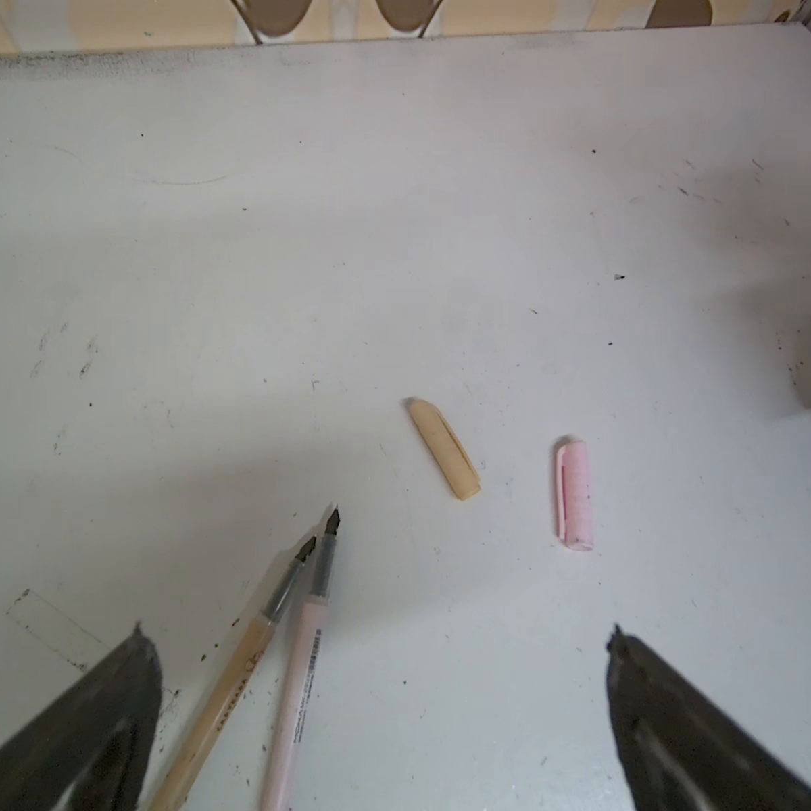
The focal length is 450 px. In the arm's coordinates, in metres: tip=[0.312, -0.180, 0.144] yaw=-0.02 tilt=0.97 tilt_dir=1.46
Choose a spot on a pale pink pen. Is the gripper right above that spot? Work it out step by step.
Pale pink pen: pixel (280, 778)
Going straight down, the gripper lands at: (339, 667)
Error right in the picture ≈ -0.023 m
Error up in the picture ≈ -0.038 m
Picture right, in the arm's axes = (cos(yaw), sin(yaw)) = (cos(-0.02), sin(-0.02)) = (1.000, -0.020)
Picture up, in the arm's axes = (-sin(yaw), cos(yaw)) = (0.020, 1.000)
Move = error right × picture right + error up × picture up = -0.023 × (1.000, -0.020) + (-0.038) × (0.020, 1.000) = (-0.024, -0.038) m
Target = tip + move = (0.312, -0.180) + (-0.024, -0.038) = (0.288, -0.218) m
Distance to move = √((-0.024)² + (-0.038)²) = 0.045 m
Lined up (within 0.02 m)? 0.045 ≥ 0.02, so no
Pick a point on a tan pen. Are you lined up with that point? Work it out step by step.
Tan pen: pixel (230, 685)
Going straight down, the gripper lands at: (339, 667)
Error right in the picture ≈ -0.048 m
Error up in the picture ≈ -0.007 m
Picture right, in the arm's axes = (cos(yaw), sin(yaw)) = (cos(-0.02), sin(-0.02)) = (1.000, -0.020)
Picture up, in the arm's axes = (-sin(yaw), cos(yaw)) = (0.020, 1.000)
Move = error right × picture right + error up × picture up = -0.048 × (1.000, -0.020) + (-0.007) × (0.020, 1.000) = (-0.048, -0.006) m
Target = tip + move = (0.312, -0.180) + (-0.048, -0.006) = (0.264, -0.186) m
Distance to move = √((-0.048)² + (-0.006)²) = 0.048 m
Lined up (within 0.02 m)? 0.048 ≥ 0.02, so no
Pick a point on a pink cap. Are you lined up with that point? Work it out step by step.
Pink cap: pixel (572, 454)
Going straight down, the gripper lands at: (339, 667)
Error right in the picture ≈ 0.127 m
Error up in the picture ≈ 0.100 m
Picture right, in the arm's axes = (cos(yaw), sin(yaw)) = (cos(-0.02), sin(-0.02)) = (1.000, -0.020)
Picture up, in the arm's axes = (-sin(yaw), cos(yaw)) = (0.020, 1.000)
Move = error right × picture right + error up × picture up = 0.127 × (1.000, -0.020) + 0.100 × (0.020, 1.000) = (0.129, 0.097) m
Target = tip + move = (0.312, -0.180) + (0.129, 0.097) = (0.441, -0.083) m
Distance to move = √(0.129² + 0.097²) = 0.161 m
Lined up (within 0.02 m)? 0.161 ≥ 0.02, so no
